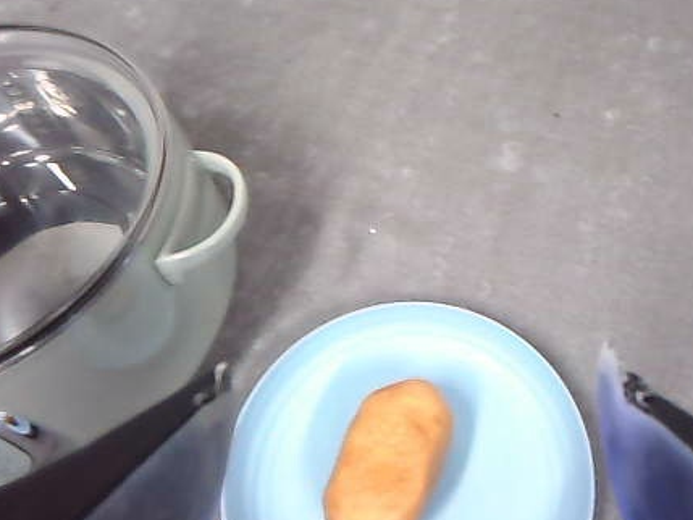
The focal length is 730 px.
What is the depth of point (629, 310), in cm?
45.6
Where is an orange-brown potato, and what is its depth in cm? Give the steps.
Location: (386, 461)
Edges: (341, 444), (435, 484)
Apparent size = √((435 − 341)² + (484 − 444)²) = 102 px
Real size ≈ 5.1 cm
Depth = focal length × real size / apparent size = 730 × 5.1 / 102 = 36.5 cm
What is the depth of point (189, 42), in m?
0.610
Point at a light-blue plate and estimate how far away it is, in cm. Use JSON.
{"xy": [520, 506], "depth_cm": 39.5}
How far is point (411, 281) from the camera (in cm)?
47.8
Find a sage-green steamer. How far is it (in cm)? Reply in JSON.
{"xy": [178, 285], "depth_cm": 37.9}
